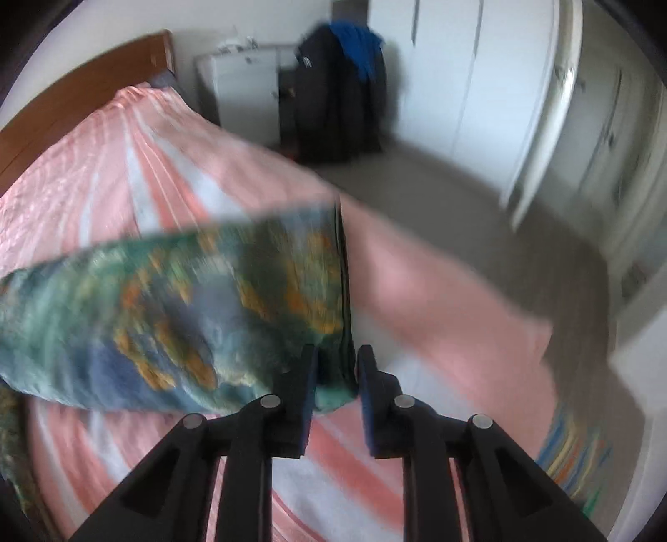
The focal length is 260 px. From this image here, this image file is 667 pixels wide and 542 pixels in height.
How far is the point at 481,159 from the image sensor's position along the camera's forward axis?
4.309 ft

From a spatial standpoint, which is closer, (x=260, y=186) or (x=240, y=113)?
(x=260, y=186)

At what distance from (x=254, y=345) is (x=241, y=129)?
5.328 feet

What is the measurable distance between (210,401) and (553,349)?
3.938 feet

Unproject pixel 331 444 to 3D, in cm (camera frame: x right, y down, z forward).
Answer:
(-0.4, 9.0, 12.8)

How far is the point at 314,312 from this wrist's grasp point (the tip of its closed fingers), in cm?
3.7

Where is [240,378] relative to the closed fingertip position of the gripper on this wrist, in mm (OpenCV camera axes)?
(-55, 14, 0)

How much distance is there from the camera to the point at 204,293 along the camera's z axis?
15.7cm

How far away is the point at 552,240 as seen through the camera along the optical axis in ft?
4.042

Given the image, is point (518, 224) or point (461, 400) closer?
point (461, 400)

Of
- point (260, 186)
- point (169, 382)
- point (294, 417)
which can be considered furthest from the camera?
point (260, 186)

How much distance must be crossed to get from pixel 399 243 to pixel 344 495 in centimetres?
19.7

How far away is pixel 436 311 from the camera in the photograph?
180mm

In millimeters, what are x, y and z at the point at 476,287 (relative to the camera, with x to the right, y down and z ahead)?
(118, 0, 196)

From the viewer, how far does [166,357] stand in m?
0.123

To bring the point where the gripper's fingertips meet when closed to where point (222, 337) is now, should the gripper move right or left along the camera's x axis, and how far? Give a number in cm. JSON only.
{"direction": "left", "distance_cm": 7.0}

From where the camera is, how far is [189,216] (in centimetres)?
24.0

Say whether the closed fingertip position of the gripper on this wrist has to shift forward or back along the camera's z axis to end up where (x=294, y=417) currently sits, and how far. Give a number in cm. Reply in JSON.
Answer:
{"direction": "back", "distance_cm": 6.0}

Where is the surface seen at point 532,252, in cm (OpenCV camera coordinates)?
(110.2, -19.5, 113.3)

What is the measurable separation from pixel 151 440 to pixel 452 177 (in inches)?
74.41

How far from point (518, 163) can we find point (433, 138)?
0.599m

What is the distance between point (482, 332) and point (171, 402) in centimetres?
21.8

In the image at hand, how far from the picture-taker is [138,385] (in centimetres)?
11.5

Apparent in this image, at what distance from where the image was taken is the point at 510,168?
4.013ft

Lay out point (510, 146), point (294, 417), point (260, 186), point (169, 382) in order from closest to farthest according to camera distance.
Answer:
1. point (294, 417)
2. point (169, 382)
3. point (260, 186)
4. point (510, 146)

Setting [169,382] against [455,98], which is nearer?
[169,382]

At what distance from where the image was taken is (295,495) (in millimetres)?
107
